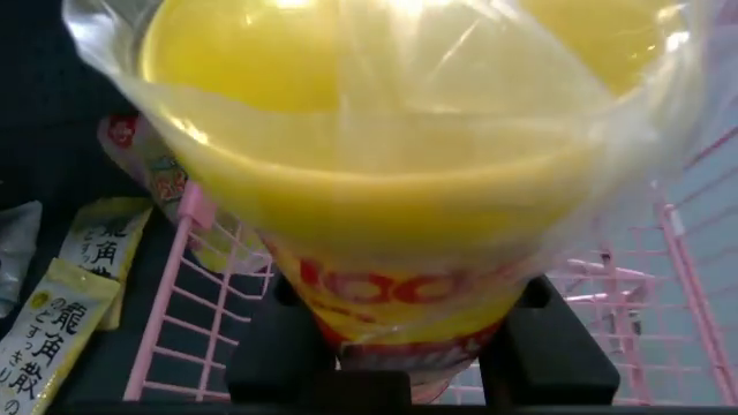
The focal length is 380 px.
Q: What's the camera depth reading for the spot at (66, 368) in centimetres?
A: 45.9
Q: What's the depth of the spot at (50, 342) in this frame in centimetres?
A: 47.5
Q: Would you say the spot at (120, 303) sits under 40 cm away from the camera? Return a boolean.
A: false
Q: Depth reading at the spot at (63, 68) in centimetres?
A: 39.1
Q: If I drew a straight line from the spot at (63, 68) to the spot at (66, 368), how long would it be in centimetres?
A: 34.6
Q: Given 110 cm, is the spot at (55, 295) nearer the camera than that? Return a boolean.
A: true
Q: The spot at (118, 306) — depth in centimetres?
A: 50.0
